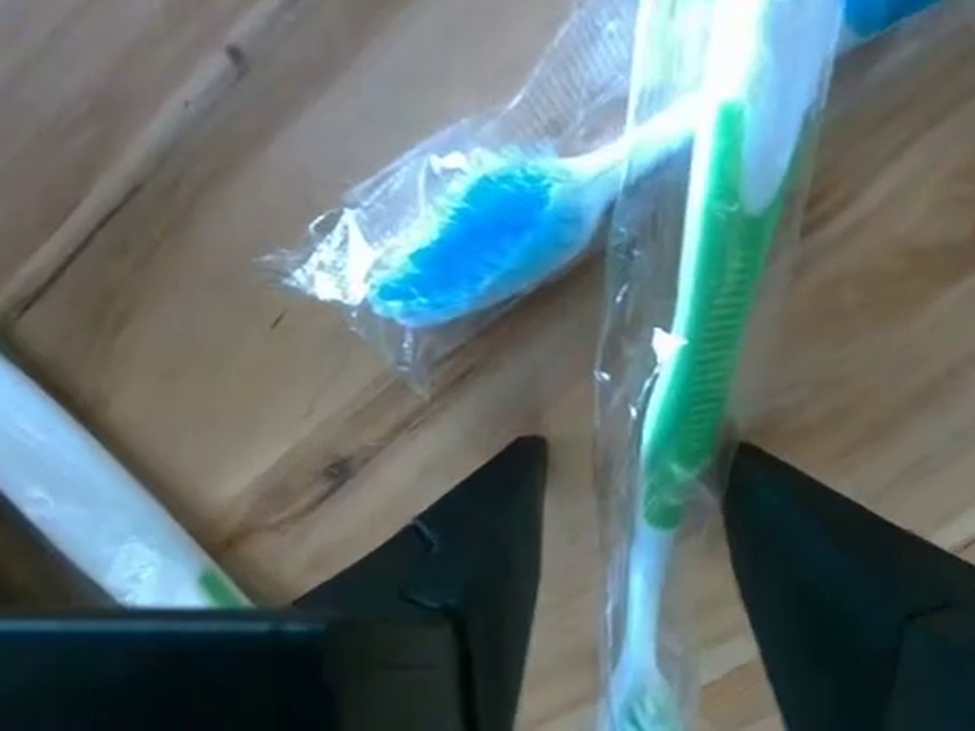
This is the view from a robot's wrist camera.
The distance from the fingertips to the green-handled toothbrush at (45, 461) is 3.3 inches.
